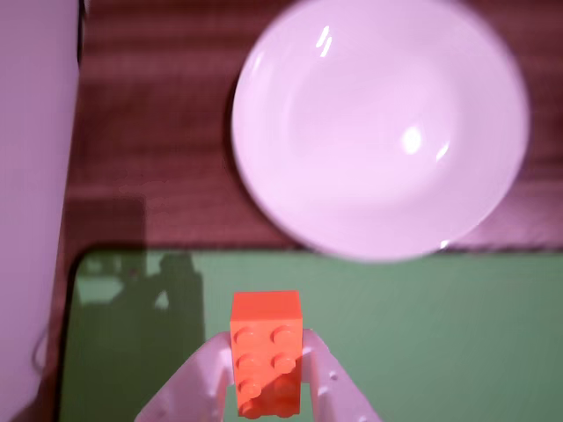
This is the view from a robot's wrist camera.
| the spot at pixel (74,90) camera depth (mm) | 264 |
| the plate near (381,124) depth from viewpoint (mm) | 216 |
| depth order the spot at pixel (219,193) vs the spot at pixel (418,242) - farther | spot at pixel (219,193) |
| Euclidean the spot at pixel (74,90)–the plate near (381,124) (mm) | 254 |
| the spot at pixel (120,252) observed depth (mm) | 227 |
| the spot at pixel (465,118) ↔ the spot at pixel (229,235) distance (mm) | 179 |
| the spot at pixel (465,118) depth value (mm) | 205 |
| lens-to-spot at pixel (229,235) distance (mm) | 220 |
